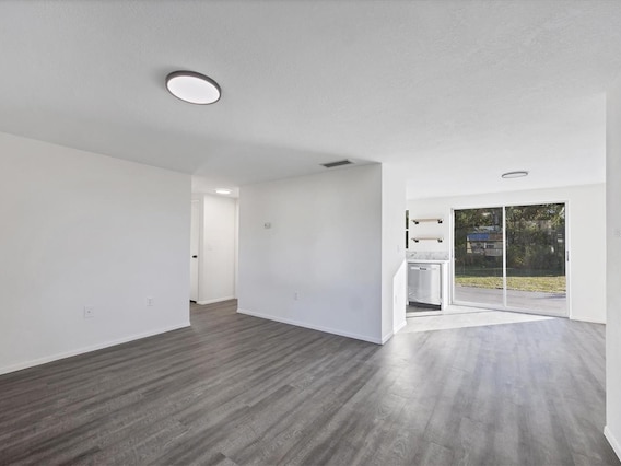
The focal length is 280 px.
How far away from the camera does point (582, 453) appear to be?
1.82 metres

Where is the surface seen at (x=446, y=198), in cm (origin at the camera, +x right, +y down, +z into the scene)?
(306, -77, 639)

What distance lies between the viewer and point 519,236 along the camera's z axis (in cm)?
577

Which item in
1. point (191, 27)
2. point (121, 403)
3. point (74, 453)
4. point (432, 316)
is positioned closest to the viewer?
point (191, 27)

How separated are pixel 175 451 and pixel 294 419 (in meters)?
0.82

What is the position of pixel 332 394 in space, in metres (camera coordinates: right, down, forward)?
(0.19, 1.42, 2.47)

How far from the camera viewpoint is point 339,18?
4.31 feet

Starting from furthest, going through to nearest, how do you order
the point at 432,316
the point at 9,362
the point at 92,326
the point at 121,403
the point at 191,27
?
the point at 432,316, the point at 92,326, the point at 9,362, the point at 121,403, the point at 191,27

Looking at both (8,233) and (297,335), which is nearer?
(8,233)

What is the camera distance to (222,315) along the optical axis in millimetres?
5051

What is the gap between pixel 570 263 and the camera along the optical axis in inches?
205

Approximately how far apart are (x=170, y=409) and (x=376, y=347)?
2.42 m

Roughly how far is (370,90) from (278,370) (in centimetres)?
271

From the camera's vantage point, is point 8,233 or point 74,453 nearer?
point 74,453

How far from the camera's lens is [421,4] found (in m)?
1.24

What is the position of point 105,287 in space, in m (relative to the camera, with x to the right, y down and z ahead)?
(-2.61, 0.69, 3.49)

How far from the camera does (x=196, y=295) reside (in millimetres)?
6188

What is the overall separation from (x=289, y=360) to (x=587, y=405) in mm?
2655

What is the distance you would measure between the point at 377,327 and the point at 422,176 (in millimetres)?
2427

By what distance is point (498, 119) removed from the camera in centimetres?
240

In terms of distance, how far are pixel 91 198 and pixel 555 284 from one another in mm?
7809

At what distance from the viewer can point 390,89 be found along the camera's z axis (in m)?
1.94

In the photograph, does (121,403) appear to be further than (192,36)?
Yes
